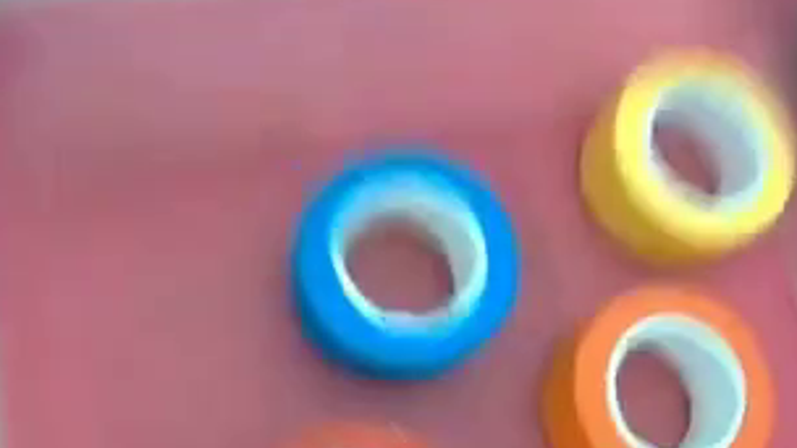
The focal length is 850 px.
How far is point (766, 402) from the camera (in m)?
0.24
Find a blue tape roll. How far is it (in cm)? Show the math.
Pixel: (418, 189)
Edges: (406, 153), (406, 378)
Size in the image = 378 - 153 = 225 px
Real size ≈ 6.2 cm
Distance from the camera = focal length × real size / size in the image = 850 × 6.2 / 225 = 23.4 cm
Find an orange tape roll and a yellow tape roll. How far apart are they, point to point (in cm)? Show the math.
Orange tape roll: at (661, 320), depth ≈ 23.8 cm
Yellow tape roll: at (696, 90), depth ≈ 25.5 cm
Gap in the image plane ≈ 7.2 cm
Depth gap = 25.5 - 23.8 = 1.7 cm
Straight-line distance = √(gap in the image plane² + depth gap²) = √(7.2² + 1.7²) = 7.4 cm
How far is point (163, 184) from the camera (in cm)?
24.3
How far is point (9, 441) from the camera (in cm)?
21.9
